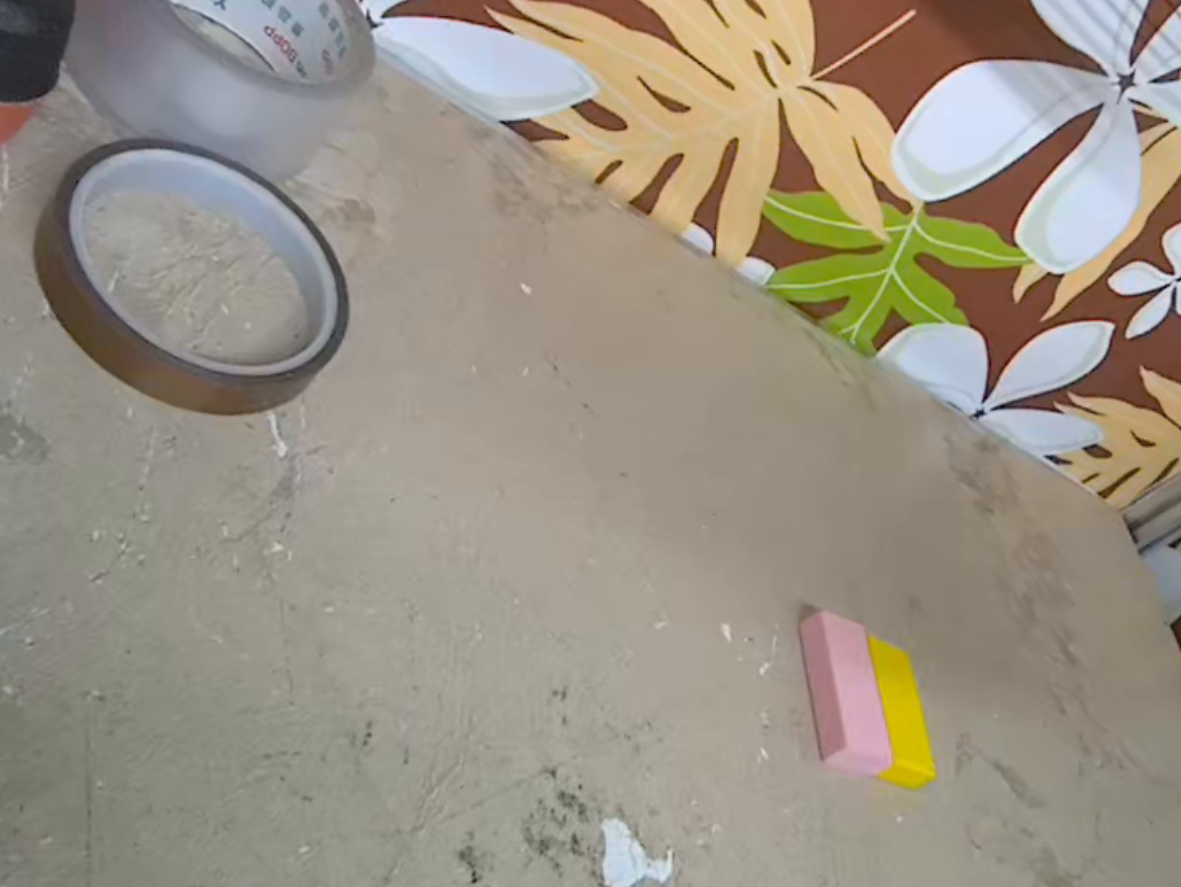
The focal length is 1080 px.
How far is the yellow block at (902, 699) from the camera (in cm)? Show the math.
Real span ≈ 5.8 cm
Edge pixels: (898, 648), (910, 786)
Span in the image = sqrt((910 - 898)^2 + (786 - 648)^2) = 139 px
Depth = focal length * real span / span in the image = 1080 * 5.8 / 139 = 45.1 cm
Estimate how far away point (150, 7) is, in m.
0.348
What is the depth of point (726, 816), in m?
0.392
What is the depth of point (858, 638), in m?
0.487
